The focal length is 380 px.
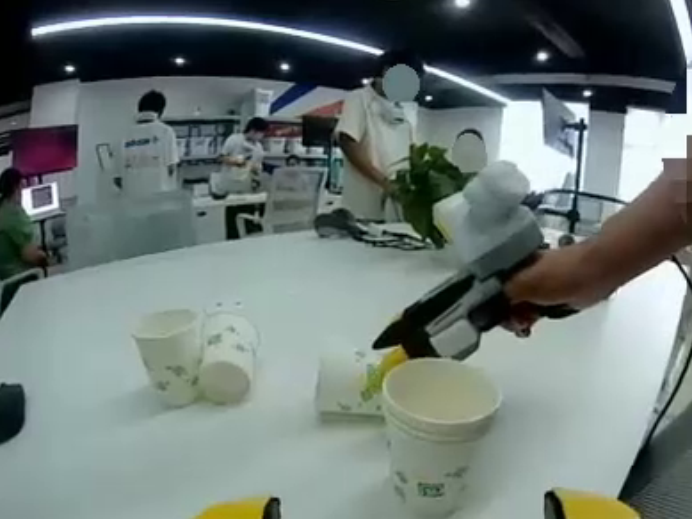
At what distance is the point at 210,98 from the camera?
15.954ft

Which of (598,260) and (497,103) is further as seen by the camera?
(497,103)

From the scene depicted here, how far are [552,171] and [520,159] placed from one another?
0.61 meters

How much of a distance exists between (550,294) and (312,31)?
4.29m

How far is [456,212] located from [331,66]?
592.6 cm

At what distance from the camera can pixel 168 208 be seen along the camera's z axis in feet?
3.66

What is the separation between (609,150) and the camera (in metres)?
4.55

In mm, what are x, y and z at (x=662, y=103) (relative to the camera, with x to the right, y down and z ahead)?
(4340, -2569, 3702)

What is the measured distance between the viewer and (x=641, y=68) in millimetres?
3328

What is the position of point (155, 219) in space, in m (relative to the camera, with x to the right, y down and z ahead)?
(-0.603, -0.146, 1.085)

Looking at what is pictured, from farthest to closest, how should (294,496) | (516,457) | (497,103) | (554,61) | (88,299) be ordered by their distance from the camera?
1. (497,103)
2. (554,61)
3. (88,299)
4. (516,457)
5. (294,496)

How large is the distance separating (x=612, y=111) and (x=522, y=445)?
245.31 inches

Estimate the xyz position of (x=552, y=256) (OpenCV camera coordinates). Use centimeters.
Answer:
(15.9, -0.7, 26.3)

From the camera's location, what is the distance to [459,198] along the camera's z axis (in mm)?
280

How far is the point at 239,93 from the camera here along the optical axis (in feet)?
16.91

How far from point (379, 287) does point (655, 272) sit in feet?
3.61

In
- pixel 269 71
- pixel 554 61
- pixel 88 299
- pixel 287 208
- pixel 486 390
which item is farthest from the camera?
pixel 269 71

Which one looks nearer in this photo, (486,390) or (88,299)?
(486,390)

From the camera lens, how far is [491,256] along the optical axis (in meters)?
0.27

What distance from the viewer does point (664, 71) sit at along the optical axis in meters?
3.14

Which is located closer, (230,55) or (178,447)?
(178,447)

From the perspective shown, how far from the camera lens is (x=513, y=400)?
1.157 ft

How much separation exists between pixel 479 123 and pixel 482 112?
20.9 cm
